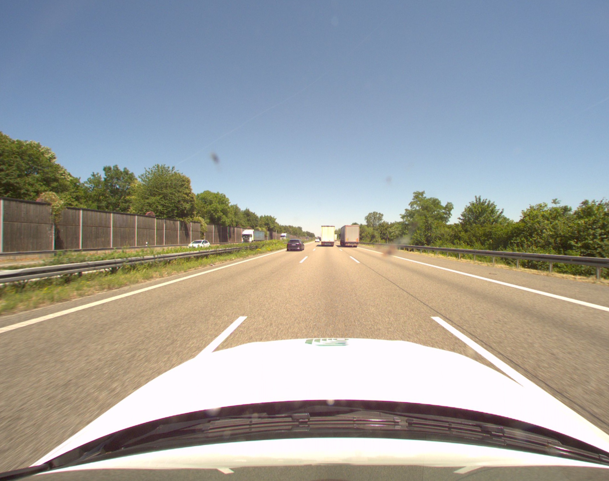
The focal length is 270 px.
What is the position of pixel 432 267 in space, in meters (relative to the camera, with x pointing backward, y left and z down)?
(-13.46, -6.69, 1.39)

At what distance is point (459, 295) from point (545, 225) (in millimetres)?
14752

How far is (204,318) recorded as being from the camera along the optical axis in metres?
5.36

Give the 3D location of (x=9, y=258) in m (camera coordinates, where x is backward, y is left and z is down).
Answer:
(-25.71, 25.85, 1.58)

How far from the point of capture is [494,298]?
6384mm

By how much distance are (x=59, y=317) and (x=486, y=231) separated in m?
27.9

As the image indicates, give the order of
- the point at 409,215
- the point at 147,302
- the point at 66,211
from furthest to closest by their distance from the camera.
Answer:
the point at 409,215 > the point at 66,211 > the point at 147,302

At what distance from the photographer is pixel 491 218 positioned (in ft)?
82.8

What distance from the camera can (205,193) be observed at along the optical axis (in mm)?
70353

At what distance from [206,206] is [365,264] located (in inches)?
2423

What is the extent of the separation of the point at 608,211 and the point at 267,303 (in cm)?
1921

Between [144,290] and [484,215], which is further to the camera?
[484,215]

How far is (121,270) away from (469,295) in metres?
12.9

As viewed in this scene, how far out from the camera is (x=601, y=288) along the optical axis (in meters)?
7.38

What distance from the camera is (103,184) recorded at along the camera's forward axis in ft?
216

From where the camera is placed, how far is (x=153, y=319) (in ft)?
17.9

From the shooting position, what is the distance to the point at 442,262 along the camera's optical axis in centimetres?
1680

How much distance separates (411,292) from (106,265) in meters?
10.7

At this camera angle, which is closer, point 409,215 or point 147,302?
point 147,302

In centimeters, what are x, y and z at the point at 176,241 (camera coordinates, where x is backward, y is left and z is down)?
(-5311, 2412, 10)

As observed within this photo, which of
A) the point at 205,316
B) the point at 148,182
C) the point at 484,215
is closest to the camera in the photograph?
the point at 205,316

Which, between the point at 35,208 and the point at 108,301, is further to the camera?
the point at 35,208

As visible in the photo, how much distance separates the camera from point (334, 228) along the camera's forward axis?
50.1 m
